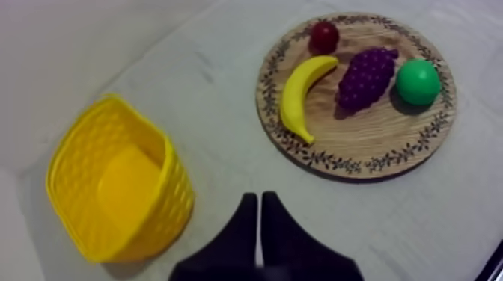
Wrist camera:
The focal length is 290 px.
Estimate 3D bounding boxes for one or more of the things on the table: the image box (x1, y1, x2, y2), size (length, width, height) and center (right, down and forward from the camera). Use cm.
yellow plastic basket: [46, 95, 194, 262], [24.0, 19.5, 11.2], [-19.9, 6.2, 40.4] cm

